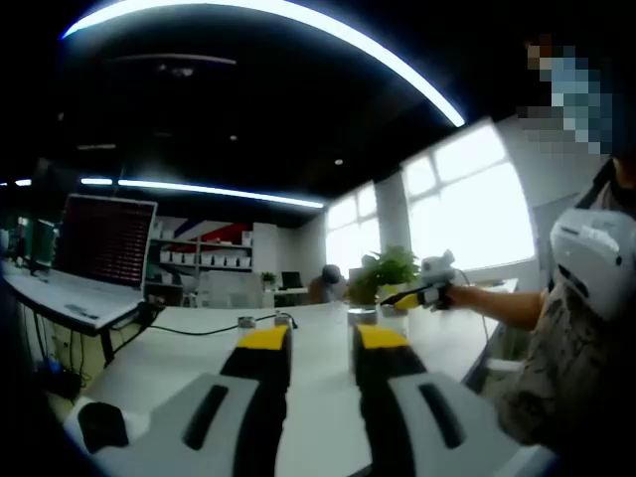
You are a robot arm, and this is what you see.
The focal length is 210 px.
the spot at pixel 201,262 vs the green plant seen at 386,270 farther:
The spot at pixel 201,262.
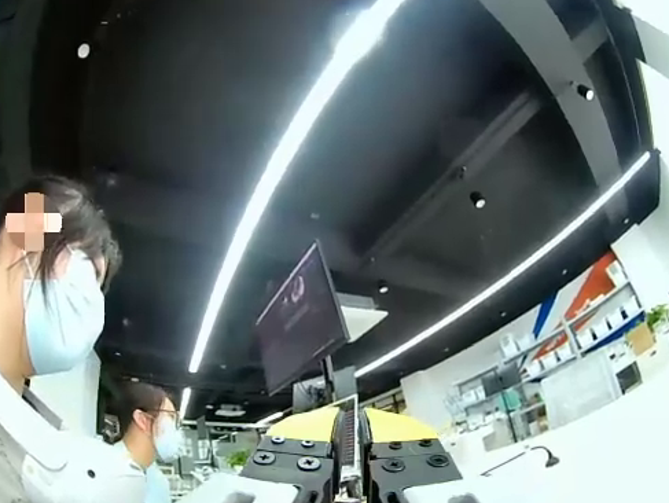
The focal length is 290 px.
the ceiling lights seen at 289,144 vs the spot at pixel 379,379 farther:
The spot at pixel 379,379.
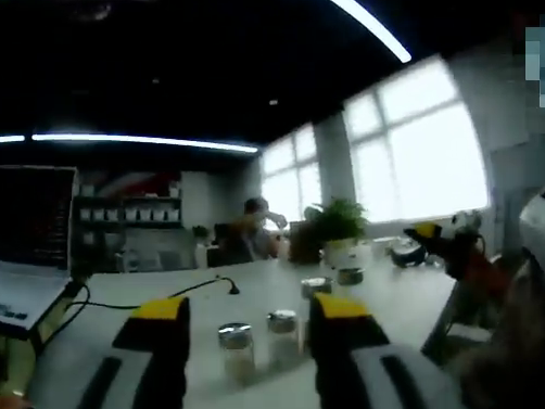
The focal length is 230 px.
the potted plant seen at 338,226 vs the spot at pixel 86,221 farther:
The spot at pixel 86,221.
